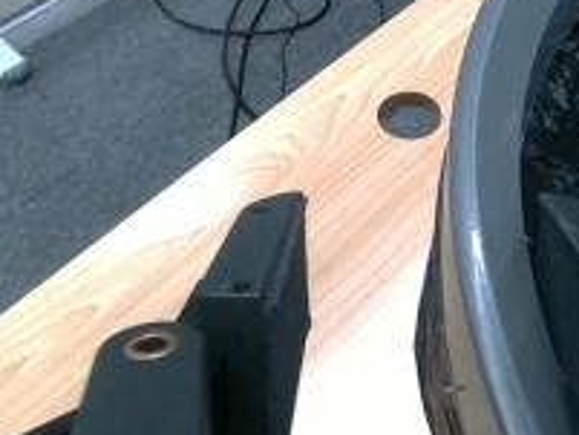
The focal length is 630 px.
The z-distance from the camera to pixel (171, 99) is 143.8cm.
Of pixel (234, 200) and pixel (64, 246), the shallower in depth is pixel (234, 200).
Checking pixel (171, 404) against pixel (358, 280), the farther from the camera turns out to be pixel (358, 280).
